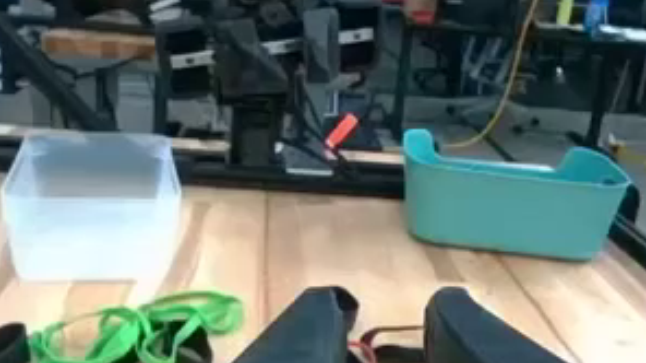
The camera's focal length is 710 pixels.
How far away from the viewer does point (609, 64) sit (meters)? 4.448 meters.
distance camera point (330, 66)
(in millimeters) 564 millimeters.
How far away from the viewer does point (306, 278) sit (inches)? 22.1 inches.
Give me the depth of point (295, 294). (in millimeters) 535 millimeters.
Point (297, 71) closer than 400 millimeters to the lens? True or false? False.
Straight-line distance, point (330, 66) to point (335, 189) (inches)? 9.0 inches.
